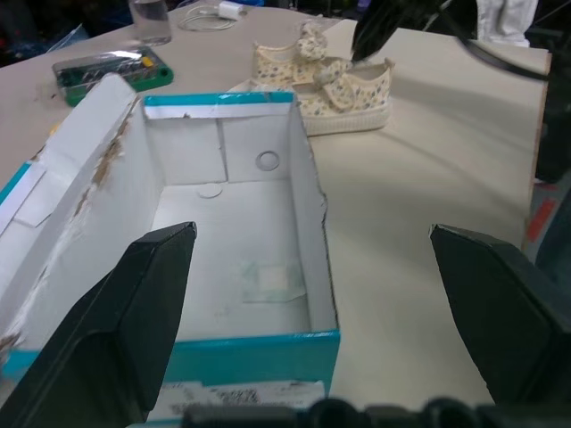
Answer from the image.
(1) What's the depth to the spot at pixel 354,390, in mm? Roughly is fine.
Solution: The depth is 199 mm.
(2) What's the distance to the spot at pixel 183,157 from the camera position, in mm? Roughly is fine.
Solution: The camera is 302 mm from the spot at pixel 183,157.
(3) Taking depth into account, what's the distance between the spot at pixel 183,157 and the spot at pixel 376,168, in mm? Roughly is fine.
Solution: 185 mm
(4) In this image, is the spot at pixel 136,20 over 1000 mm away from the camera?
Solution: No.
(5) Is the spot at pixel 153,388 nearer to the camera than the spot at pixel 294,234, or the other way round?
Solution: The spot at pixel 153,388 is nearer the lens.
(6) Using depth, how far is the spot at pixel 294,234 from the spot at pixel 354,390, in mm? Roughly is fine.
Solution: Best guess: 123 mm.
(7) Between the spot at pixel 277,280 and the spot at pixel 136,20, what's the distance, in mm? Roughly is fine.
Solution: Roughly 560 mm in a straight line.
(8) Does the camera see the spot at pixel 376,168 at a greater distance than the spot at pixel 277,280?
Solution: Yes.
